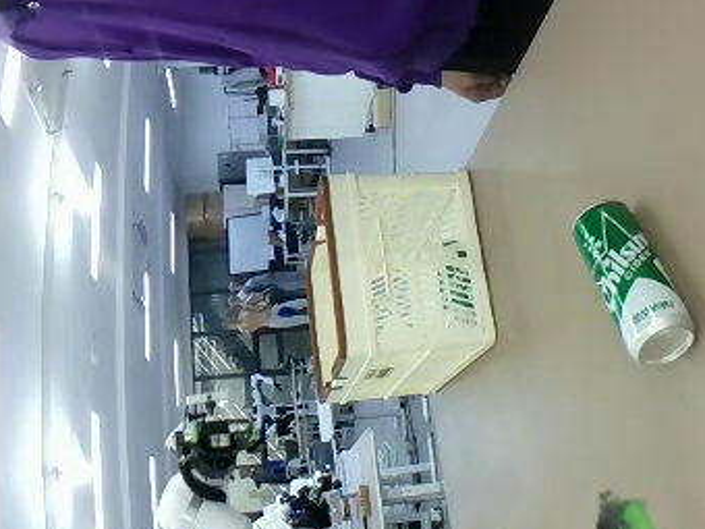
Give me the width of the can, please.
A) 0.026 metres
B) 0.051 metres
B) 0.051 metres
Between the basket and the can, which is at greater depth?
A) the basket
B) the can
A) the basket
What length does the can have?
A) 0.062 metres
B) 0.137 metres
B) 0.137 metres
